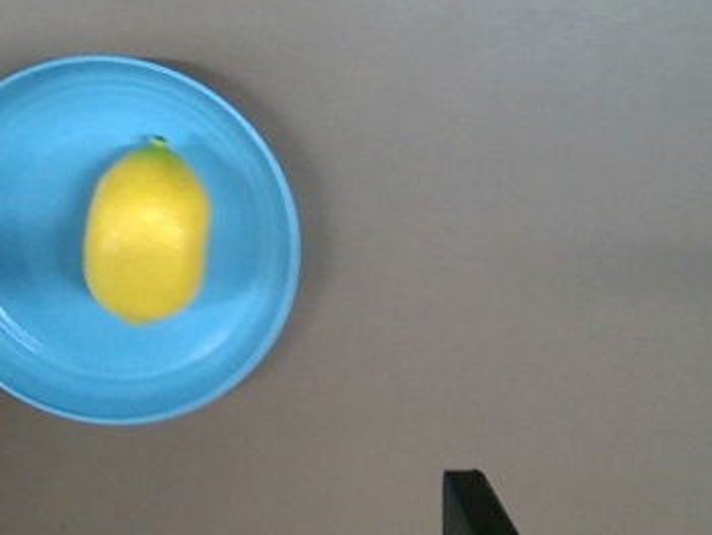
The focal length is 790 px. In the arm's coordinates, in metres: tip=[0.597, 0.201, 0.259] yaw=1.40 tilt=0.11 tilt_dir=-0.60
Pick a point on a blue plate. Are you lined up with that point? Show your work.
Blue plate: at (13, 171)
Spot straight below the gripper: (261, 206)
Error right in the picture ≈ -0.131 m
Error up in the picture ≈ 0.019 m
Picture right, in the arm's axes = (cos(yaw), sin(yaw)) = (cos(1.40), sin(1.40)) = (0.170, 0.985)
Picture up, in the arm's axes = (-sin(yaw), cos(yaw)) = (-0.985, 0.170)
Move = error right · picture right + error up · picture up = -0.131 · (0.170, 0.985) + 0.019 · (-0.985, 0.170) = (-0.041, -0.126) m
Goal = tip + move = (0.597, 0.201) + (-0.041, -0.126) = (0.556, 0.075) m
Length of the move = √((-0.041)² + (-0.126)²) = 0.133 m
Lined up (within 0.02 m)? 0.133 ≥ 0.02, so no
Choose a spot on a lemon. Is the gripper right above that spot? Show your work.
Lemon: at (149, 212)
Spot straight below the gripper: (261, 206)
Error right in the picture ≈ -0.049 m
Error up in the picture ≈ 0.009 m
Picture right, in the arm's axes = (cos(yaw), sin(yaw)) = (cos(1.40), sin(1.40)) = (0.170, 0.985)
Picture up, in the arm's axes = (-sin(yaw), cos(yaw)) = (-0.985, 0.170)
Move = error right · picture right + error up · picture up = -0.049 · (0.170, 0.985) + 0.009 · (-0.985, 0.170) = (-0.017, -0.047) m
Goal = tip + move = (0.597, 0.201) + (-0.017, -0.047) = (0.580, 0.154) m
Length of the move = √((-0.017)² + (-0.047)²) = 0.050 m
Lined up (within 0.02 m)? 0.050 ≥ 0.02, so no
